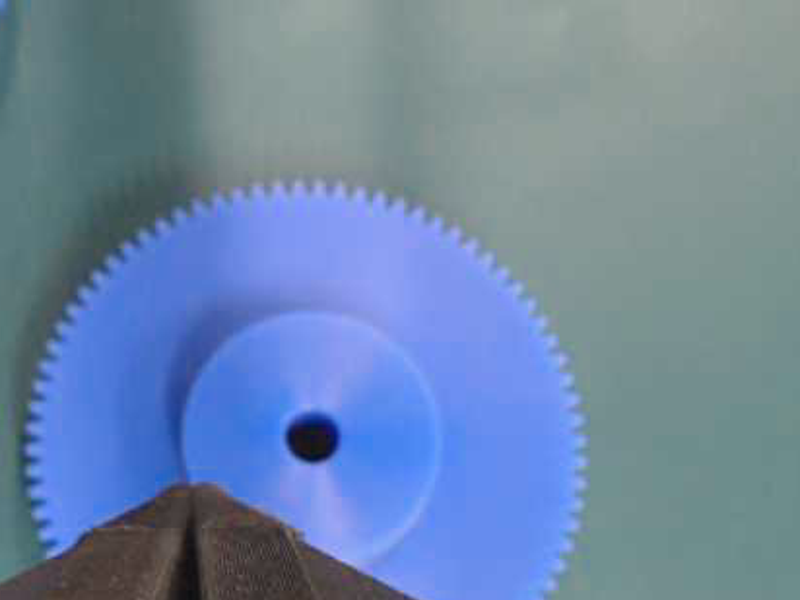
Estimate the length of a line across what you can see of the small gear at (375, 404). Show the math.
Real span ≈ 12.4 cm
Opposite edges: (53, 337), (584, 448)
Span in the image = √((584 − 53)² + (448 − 337)²) = 542 px
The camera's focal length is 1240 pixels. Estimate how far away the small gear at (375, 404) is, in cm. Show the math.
Distance = focal length × real span / span in the image = 1240 × 12.4 / 542 = 28.4 cm
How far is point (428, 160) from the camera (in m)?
0.31
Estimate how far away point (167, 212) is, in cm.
30.3
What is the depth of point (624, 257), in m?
0.31
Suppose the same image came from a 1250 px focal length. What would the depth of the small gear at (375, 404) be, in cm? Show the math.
Distance = focal length × real span / span in the image = 1250 × 12.4 / 542 = 28.6 cm
